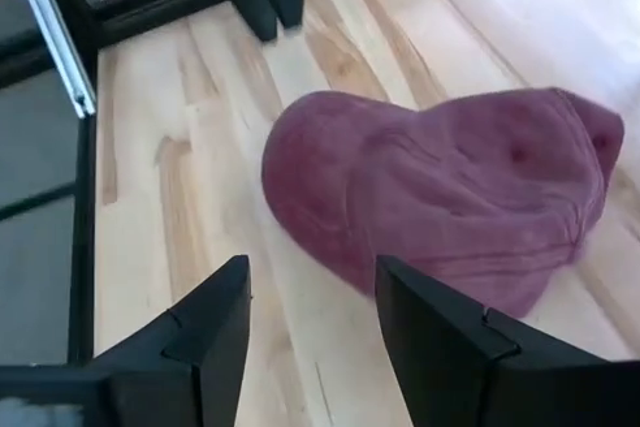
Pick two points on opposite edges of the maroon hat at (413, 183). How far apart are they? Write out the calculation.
Real size: about 20.5 cm
Edge pixels: (262, 161), (599, 212)
Size in pixels = sqrt((599 - 262)^2 + (212 - 161)^2) = 341 px
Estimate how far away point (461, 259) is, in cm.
20.9
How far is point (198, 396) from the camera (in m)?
0.06
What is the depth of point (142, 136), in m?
0.41
